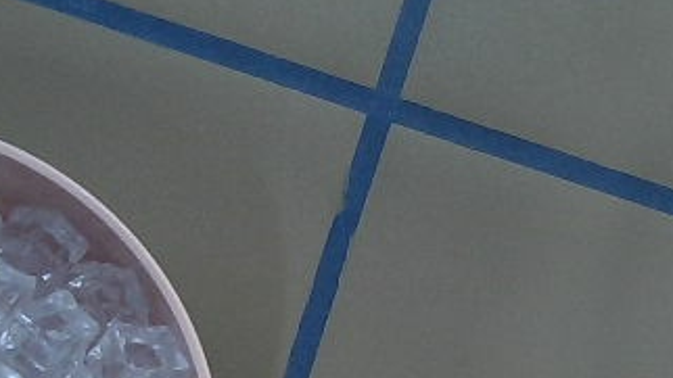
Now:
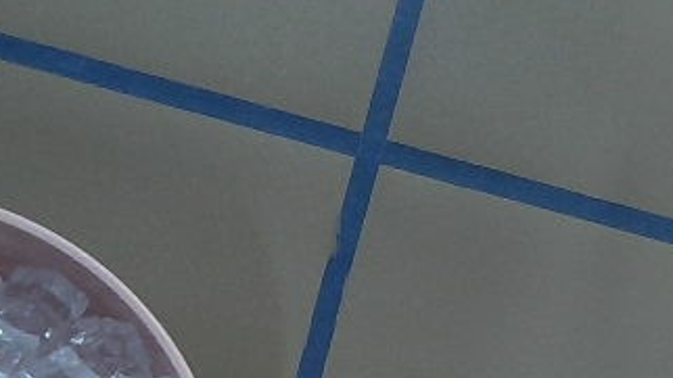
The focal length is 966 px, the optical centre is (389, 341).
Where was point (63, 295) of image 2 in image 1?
[63, 238]
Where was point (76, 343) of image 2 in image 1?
[74, 287]
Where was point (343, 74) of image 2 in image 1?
[359, 28]
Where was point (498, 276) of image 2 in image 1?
[506, 243]
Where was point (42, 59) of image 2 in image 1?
out of view
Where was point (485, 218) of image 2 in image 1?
[497, 183]
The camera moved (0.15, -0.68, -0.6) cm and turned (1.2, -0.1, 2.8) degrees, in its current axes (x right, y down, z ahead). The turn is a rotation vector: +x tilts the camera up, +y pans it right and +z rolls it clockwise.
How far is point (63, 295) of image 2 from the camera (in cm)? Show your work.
In image 1: (63, 238)
Lens distortion: small
Without the rotation = (63, 238) rotated by (-1.2, 0.1, -2.8) degrees = (61, 274)
Disparity in y = 274 - 295 = -21 px
Pixels from centre = 274 - 341 = -67 px
Depth = (focal length × move down - pixels from centre × move ahead) / disparity = (966 × (-0.68) - (-67) × (-0.6)) / (-21) = (-656.88 - 40.2) / (-21) = -697.08 / (-21) = 33.2 cm
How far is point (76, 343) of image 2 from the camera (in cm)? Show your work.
In image 1: (74, 287)
Lens distortion: small
Without the rotation = (74, 287) rotated by (-1.2, 0.1, -2.8) degrees = (74, 323)
Disparity in y = 323 - 343 = -20 px
Pixels from centre = 323 - 341 = -18 px
Depth = (focal length × move down - pixels from centre × move ahead) / disparity = (966 × (-0.68) - (-18) × (-0.6)) / (-20) = (-656.88 - 10.8) / (-20) = -667.68 / (-20) = 33.4 cm
